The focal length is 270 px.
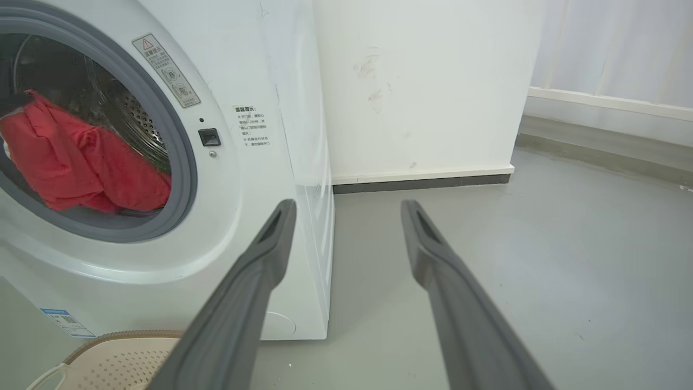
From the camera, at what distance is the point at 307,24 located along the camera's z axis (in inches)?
21.48

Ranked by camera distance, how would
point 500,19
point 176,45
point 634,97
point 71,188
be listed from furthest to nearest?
point 634,97 → point 500,19 → point 71,188 → point 176,45

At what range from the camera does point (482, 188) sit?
103.2cm

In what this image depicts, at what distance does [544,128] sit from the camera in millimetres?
1318

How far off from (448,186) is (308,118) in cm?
74.0

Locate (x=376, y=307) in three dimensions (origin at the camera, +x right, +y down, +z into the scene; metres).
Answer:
(0.077, 0.284, 0.652)

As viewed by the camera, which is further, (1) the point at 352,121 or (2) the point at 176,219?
(1) the point at 352,121

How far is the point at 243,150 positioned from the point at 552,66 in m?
1.539

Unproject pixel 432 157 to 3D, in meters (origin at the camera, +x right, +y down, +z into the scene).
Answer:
(0.324, -0.128, 0.983)

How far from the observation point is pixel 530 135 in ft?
4.168

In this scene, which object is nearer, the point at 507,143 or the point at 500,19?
the point at 500,19

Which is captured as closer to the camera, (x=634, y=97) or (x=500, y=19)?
(x=500, y=19)

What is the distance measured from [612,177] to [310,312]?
50.03 inches

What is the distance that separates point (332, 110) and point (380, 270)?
540 millimetres

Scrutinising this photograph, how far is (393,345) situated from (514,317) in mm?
285

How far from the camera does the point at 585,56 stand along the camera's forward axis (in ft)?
3.743

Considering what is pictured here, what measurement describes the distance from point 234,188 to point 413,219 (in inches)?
12.94

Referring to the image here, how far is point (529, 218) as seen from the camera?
87.4cm

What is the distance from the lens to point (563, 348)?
0.532 m

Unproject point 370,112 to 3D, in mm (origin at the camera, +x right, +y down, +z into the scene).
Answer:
(88, -270, 903)

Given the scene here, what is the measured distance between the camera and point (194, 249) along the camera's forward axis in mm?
446

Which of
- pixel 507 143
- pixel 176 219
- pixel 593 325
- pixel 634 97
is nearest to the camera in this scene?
pixel 176 219

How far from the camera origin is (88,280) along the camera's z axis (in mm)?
466
